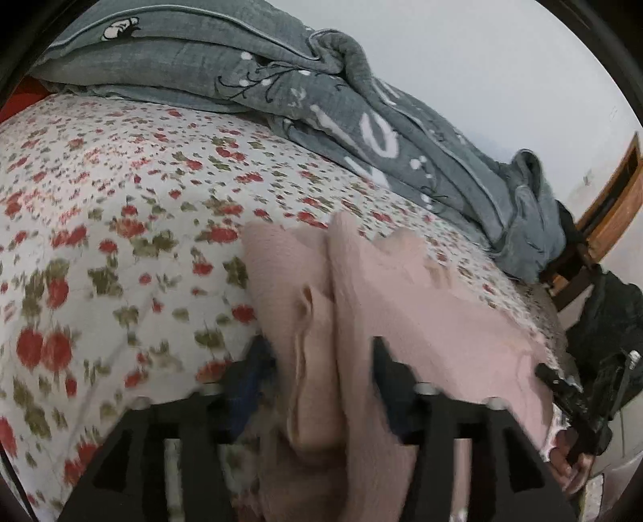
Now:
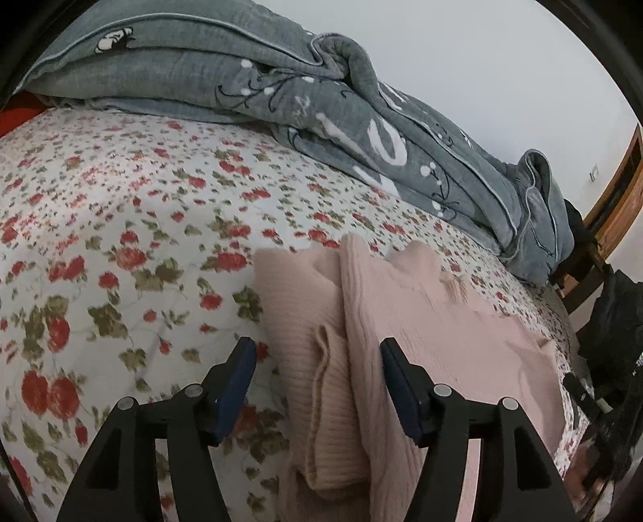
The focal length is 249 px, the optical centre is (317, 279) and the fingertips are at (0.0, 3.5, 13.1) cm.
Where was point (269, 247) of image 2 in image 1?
[260, 224]
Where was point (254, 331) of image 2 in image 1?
[241, 295]
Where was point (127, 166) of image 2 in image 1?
[128, 148]
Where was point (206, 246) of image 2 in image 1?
[200, 221]
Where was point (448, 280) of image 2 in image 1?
[433, 267]
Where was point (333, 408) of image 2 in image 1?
[316, 365]
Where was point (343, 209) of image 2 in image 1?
[332, 196]
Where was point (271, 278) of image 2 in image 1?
[259, 251]
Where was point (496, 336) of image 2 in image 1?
[481, 325]
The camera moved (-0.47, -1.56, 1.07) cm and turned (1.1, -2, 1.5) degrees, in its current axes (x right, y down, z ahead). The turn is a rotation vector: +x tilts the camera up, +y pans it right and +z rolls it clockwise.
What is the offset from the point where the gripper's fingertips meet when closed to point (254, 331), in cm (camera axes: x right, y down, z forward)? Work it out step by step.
In image 1: (241, 295)
Lens distortion: small
Corrected for the turn = (241, 295) rotated by (-1.1, 2, -1.5) degrees = (251, 301)
Shift in y = 301 - 331 = -30 px
Pixels from centre = 301 - 279 = 22 px
Depth = (focal length × move down - pixels from centre × move ahead) / shift = (249 × (-1.56) - 22 × 1.07) / (-30) = (-388.44 - 23.54) / (-30) = -411.98 / (-30) = 13.7 cm
Right of the camera = (x - centre x) × depth / focal length = (254 - 317) × 13.7 / 249 = -3.5 cm
Down from the camera = (y - centre y) × depth / focal length = (331 - 279) × 13.7 / 249 = 2.9 cm
From the fingertips = (right, down, depth) - fingertips = (-3.5, 2.9, 13.7) - (0.0, 3.5, 13.1) = (-3.5, -0.6, 0.6) cm
Between the fingers? maybe
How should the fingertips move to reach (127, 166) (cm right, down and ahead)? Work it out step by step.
In image 1: (128, 148)
Lens distortion: too large to triangulate
Depth ≈ 17.6 cm
Right of the camera ≈ -19.3 cm
Down from the camera ≈ -11.5 cm
From the fingertips = (right, down, depth) - fingertips = (-19.3, -11.5, 17.6) - (0.0, 3.5, 13.1) = (-19.3, -15.0, 4.5) cm
Between the fingers? no
